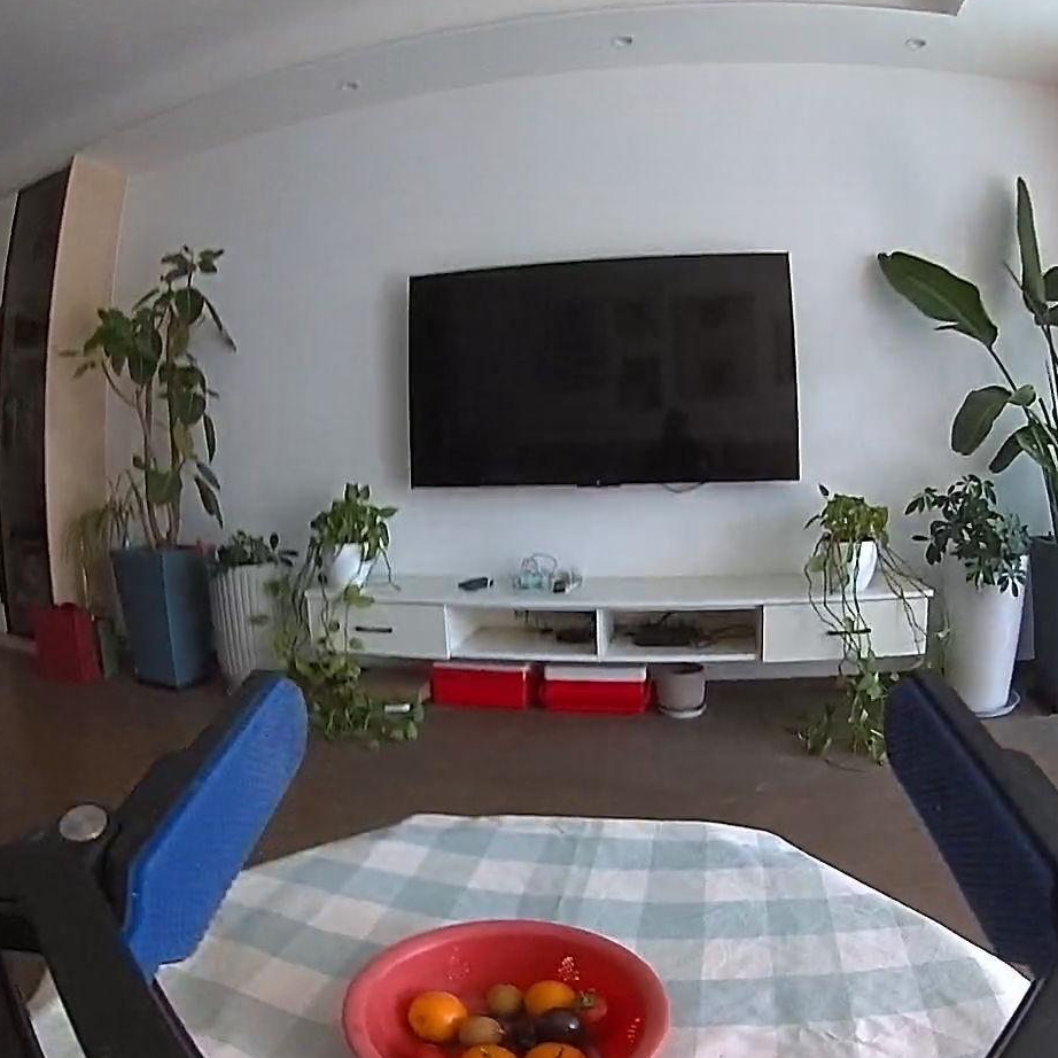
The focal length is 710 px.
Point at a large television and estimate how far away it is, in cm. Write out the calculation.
Position in the image: (624, 367)
Opposite edges: (408, 381), (794, 365)
Size in pixels = √((794 - 408)² + (381 - 365)²) = 386 px
True size ≈ 135.9 cm
Distance = focal length × true size / size in pixels = 710 × 135.9 / 386 = 250.0 cm
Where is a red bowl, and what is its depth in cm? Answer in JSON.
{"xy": [459, 958], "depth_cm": 40.6}
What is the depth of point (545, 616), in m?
2.452
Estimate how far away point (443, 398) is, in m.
2.466
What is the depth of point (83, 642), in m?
2.257
